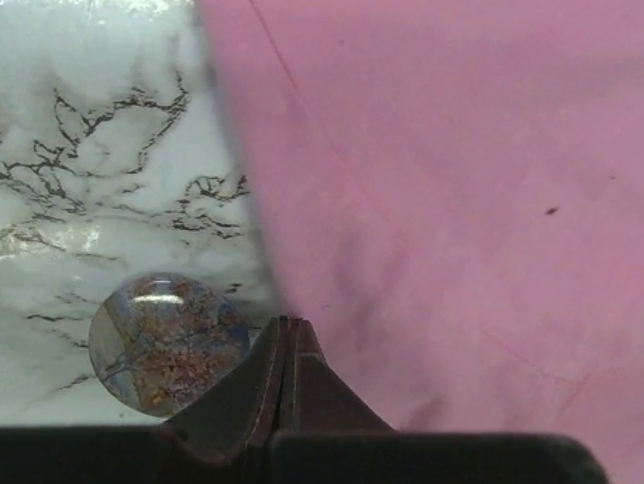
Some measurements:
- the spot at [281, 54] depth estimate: 13.4 cm
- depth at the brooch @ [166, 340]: 14.9 cm
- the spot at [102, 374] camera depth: 15.0 cm
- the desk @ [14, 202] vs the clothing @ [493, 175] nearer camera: the desk
